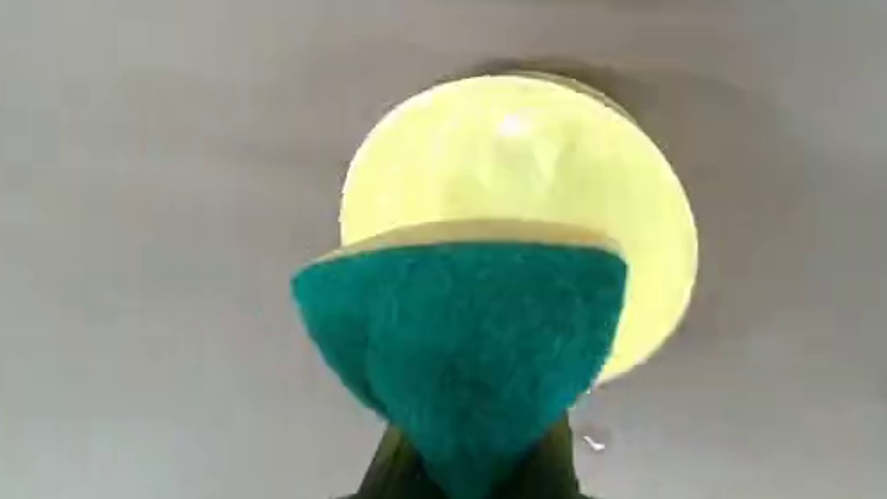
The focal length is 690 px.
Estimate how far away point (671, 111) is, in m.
0.24
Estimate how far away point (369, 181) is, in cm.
23.1
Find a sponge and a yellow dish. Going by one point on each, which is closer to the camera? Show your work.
Sponge: at (469, 329), depth ≈ 12.2 cm
Yellow dish: at (521, 145), depth ≈ 22.4 cm
Comparison: 12.2 < 22.4
Closer: sponge
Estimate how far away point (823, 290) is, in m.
0.26
